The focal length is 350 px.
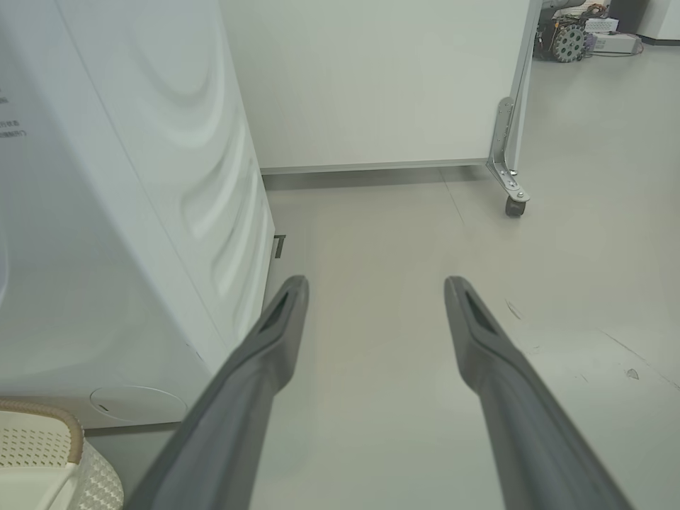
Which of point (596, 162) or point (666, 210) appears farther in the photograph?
point (596, 162)

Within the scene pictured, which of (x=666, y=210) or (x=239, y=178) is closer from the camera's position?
(x=239, y=178)

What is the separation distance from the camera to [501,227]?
0.86 m

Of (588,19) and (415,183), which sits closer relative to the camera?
(415,183)

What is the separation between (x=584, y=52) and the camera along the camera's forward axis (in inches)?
88.85

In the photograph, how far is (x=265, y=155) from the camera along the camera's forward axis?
0.95 m

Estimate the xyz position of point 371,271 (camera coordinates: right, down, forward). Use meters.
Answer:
(0.067, 0.035, 0.769)

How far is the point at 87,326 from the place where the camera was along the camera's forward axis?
348 mm

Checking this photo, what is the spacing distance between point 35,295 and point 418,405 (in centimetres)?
49.1

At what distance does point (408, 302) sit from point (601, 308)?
380mm

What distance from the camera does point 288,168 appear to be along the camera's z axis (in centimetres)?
97.3

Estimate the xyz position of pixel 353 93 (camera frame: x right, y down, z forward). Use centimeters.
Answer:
(2.9, -38.6, 85.3)

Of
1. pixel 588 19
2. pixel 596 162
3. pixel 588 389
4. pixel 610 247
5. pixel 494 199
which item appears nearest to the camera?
pixel 588 389

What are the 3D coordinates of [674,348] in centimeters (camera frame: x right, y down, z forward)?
(59.6, 16.4, 55.4)

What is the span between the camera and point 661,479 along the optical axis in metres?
0.41

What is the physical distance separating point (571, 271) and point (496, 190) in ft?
1.17

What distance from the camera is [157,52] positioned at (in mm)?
372

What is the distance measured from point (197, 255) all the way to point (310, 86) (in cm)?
58.9

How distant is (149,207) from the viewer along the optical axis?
0.33m

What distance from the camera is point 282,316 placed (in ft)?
0.31

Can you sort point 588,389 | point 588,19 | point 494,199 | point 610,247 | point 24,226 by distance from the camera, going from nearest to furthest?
point 24,226 < point 588,389 < point 610,247 < point 494,199 < point 588,19

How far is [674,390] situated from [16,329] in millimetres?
888

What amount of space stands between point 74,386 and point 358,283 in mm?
493
